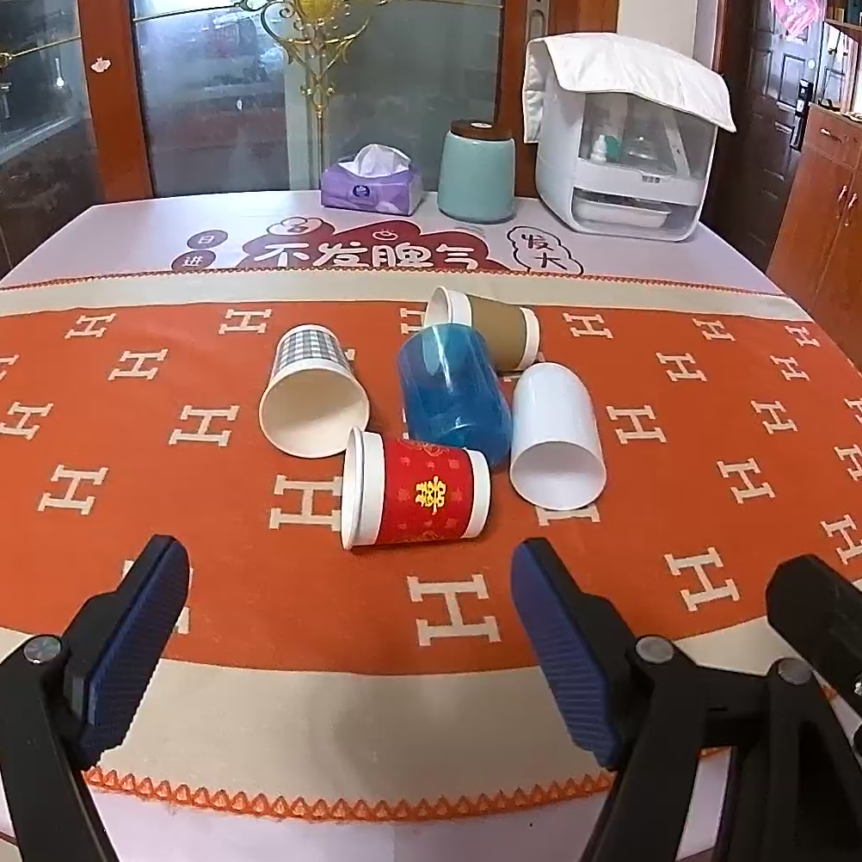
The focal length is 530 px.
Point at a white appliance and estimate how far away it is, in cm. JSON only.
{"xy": [624, 149], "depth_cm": 63.4}
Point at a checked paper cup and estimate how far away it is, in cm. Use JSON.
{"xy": [312, 398], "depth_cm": 36.0}
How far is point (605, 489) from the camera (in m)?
0.348
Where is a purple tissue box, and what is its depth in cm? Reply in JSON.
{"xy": [372, 187], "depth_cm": 72.6}
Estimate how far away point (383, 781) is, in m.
0.207
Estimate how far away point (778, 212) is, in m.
2.192
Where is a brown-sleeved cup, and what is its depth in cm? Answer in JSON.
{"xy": [491, 338], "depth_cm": 40.9}
